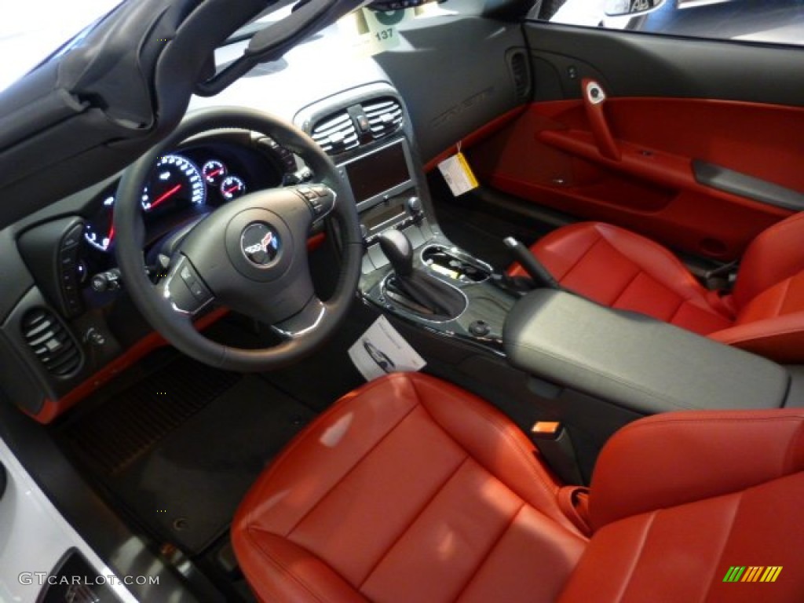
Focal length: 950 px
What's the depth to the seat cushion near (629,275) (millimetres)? approx. 1801 millimetres
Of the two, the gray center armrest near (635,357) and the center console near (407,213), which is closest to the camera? the gray center armrest
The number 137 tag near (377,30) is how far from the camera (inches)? approx. 72.5 inches
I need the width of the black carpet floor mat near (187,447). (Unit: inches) approx. 16.9 inches
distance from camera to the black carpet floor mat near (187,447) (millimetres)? approx. 1806 millimetres
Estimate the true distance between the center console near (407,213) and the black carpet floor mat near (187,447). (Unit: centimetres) approx. 61.0 centimetres
